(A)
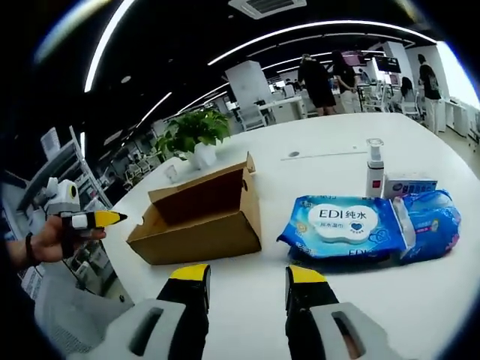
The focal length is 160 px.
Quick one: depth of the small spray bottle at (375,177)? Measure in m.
0.192 m
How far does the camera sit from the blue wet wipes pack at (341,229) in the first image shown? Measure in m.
0.183 m
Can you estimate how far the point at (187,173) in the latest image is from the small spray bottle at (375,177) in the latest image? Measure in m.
0.822 m
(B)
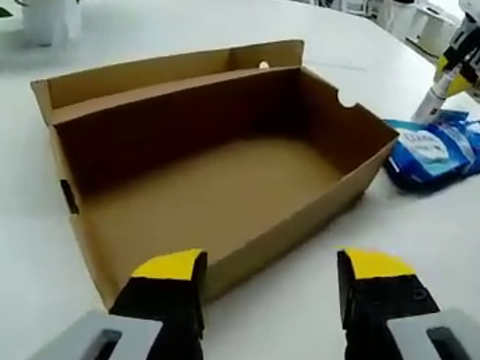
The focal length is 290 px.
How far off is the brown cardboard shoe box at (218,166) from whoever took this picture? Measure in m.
0.313 m
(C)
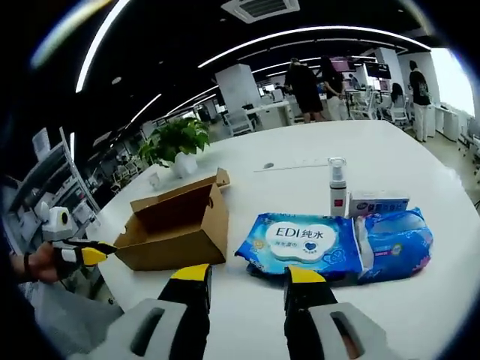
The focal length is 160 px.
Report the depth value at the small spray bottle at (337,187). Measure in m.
0.219 m
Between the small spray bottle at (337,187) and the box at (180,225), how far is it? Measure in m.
0.398 m
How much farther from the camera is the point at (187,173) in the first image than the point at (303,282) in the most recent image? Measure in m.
0.734 m
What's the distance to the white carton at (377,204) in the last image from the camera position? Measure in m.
0.192 m
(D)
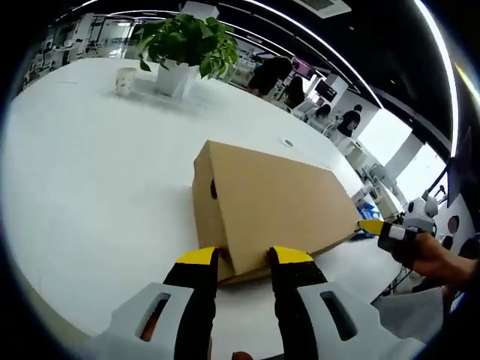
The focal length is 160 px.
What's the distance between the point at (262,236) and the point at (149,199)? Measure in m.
0.162 m
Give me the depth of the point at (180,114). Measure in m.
0.380 m
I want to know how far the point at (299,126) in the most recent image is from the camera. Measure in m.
0.900 m
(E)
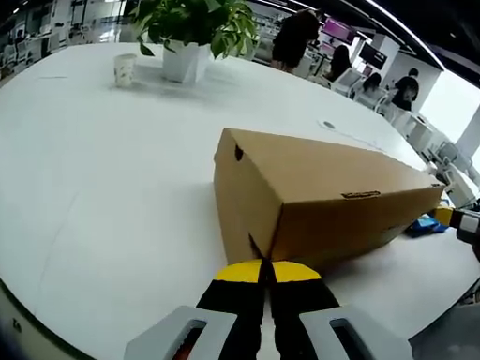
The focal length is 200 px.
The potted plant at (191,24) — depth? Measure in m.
0.352 m
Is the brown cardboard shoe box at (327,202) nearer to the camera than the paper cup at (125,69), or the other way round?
the brown cardboard shoe box
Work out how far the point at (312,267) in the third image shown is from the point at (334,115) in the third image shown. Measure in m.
2.834 m
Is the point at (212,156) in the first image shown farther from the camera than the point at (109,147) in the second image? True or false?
true
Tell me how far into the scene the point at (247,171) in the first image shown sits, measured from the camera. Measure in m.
0.343 m
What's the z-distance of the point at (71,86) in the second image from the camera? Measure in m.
0.303 m
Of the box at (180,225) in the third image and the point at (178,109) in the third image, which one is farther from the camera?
the point at (178,109) in the third image
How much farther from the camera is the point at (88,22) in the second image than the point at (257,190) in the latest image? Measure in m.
0.415 m
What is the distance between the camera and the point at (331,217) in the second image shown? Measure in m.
0.278 m
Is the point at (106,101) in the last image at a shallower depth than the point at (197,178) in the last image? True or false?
false
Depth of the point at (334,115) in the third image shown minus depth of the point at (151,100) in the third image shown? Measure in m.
-1.715 m
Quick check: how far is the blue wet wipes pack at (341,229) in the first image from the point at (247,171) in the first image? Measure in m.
0.224 m
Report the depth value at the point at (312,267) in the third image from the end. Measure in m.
0.179 m
